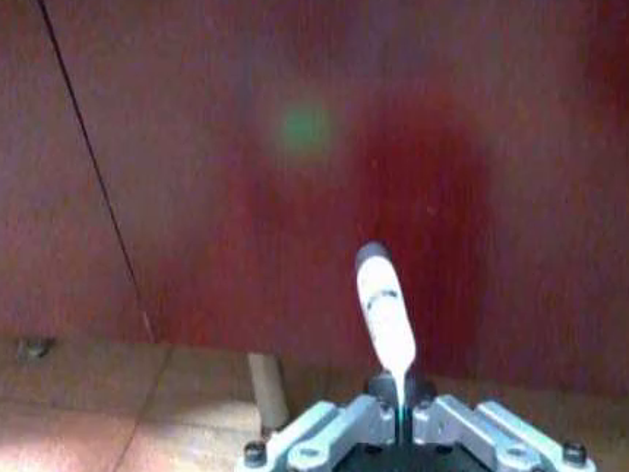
Give me the direct distance from the point at (427, 27) to the point at (284, 417). [centimeters] Answer in a sentence.
The straight-line distance between the point at (427, 27) and the point at (284, 417) is 52.0 centimeters.

Give me the direct distance from the point at (530, 247) to the point at (424, 276). [centimeters] Answer in a sentence.
The straight-line distance between the point at (530, 247) and the point at (424, 276) is 11.4 centimeters.

Give me the direct distance from the point at (338, 266) to the point at (16, 29). [centimeters] Answer in a sentence.
The straight-line distance between the point at (338, 266) and the point at (16, 29) is 36.0 centimeters.

How far from the camera would you say the point at (530, 247) is? [centimeters] Answer in a sentence.
By my estimate, the point at (530, 247) is 46.6 centimeters from the camera.

